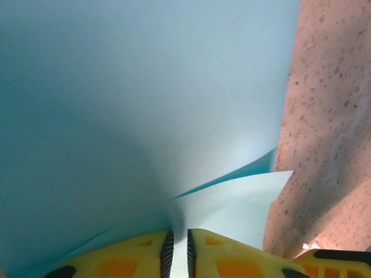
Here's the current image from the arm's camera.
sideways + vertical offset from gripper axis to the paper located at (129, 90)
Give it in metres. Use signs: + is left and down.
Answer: [+0.01, -0.06]
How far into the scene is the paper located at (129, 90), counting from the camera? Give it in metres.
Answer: 0.06
